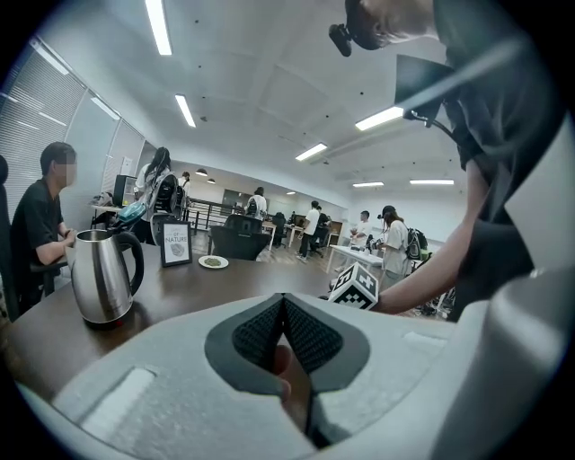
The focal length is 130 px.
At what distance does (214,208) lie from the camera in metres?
4.564

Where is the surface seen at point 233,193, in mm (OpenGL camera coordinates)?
(-1940, 1308, -4935)

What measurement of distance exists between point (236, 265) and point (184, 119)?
5.072 m

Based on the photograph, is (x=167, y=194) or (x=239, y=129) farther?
(x=239, y=129)

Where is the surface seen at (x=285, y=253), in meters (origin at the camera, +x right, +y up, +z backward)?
(0.042, -0.761, -3.874)

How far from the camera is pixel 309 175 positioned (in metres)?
4.833

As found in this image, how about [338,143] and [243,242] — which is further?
[338,143]

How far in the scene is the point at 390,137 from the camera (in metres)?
2.275

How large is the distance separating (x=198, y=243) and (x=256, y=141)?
11.734ft

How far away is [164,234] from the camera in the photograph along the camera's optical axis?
0.488 metres

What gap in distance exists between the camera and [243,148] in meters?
3.923

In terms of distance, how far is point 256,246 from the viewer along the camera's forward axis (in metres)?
1.192

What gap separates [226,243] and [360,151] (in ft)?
13.750

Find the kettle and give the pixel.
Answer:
(103,275)

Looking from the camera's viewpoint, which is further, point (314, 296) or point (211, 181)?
point (211, 181)

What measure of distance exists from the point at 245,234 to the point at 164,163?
1278 mm

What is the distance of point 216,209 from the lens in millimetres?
4578

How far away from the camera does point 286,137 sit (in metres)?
3.820
